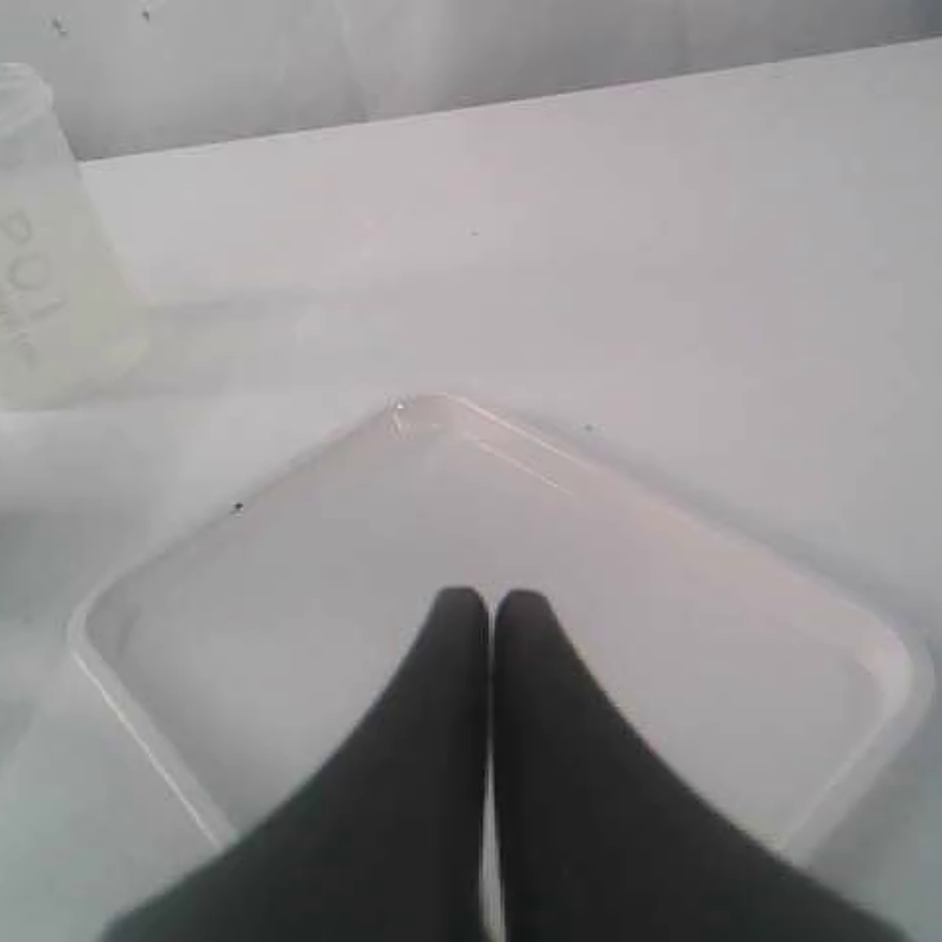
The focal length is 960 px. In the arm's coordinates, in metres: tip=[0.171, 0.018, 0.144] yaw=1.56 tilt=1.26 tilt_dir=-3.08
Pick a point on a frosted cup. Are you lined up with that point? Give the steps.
Frosted cup: pixel (2, 236)
Where the gripper would land if it went straight down: below the picture
Error right in the picture ≈ -0.230 m
Error up in the picture ≈ 0.324 m
Picture right, in the arm's axes = (cos(yaw), sin(yaw)) = (cos(1.56), sin(1.56)) = (0.011, 1.000)
Picture up, in the arm's axes = (-sin(yaw), cos(yaw)) = (-1.000, 0.011)
Move = error right · picture right + error up · picture up = -0.230 · (0.011, 1.000) + 0.324 · (-1.000, 0.011) = (-0.327, -0.226) m
New position = tip + move = (0.171, 0.018) + (-0.327, -0.226) = (-0.156, -0.208) m
Distance to move = √((-0.327)² + (-0.226)²) = 0.397 m
Lined up (within 0.02 m)? 0.397 ≥ 0.02, so no
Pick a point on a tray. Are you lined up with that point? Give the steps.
Tray: pixel (244, 611)
Where the gripper would land if it went straight down: below the picture
Error right in the picture ≈ -0.119 m
Error up in the picture ≈ 0.160 m
Picture right, in the arm's axes = (cos(yaw), sin(yaw)) = (cos(1.56), sin(1.56)) = (0.011, 1.000)
Picture up, in the arm's axes = (-sin(yaw), cos(yaw)) = (-1.000, 0.011)
Move = error right · picture right + error up · picture up = -0.119 · (0.011, 1.000) + 0.160 · (-1.000, 0.011) = (-0.161, -0.117) m
New position = tip + move = (0.171, 0.018) + (-0.161, -0.117) = (0.010, -0.099) m
Distance to move = √((-0.161)² + (-0.117)²) = 0.199 m
Lined up (within 0.02 m)? 0.199 ≥ 0.02, so no
